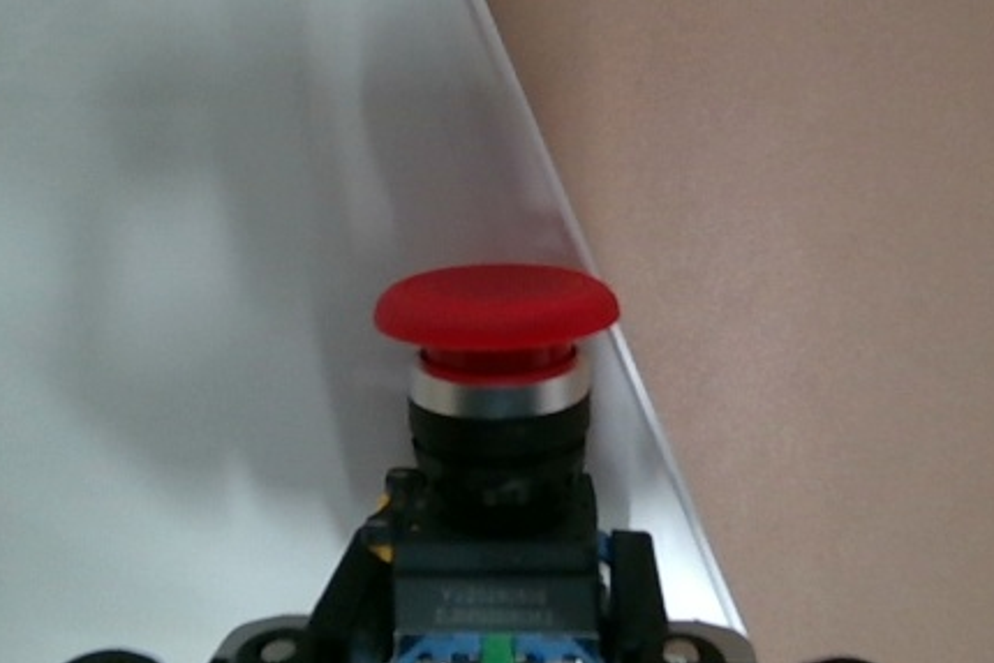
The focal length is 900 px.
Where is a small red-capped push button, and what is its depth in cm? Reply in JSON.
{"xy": [486, 324], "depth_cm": 13.4}
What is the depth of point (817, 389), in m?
0.319
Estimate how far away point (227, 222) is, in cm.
16.5
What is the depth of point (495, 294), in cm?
14.2
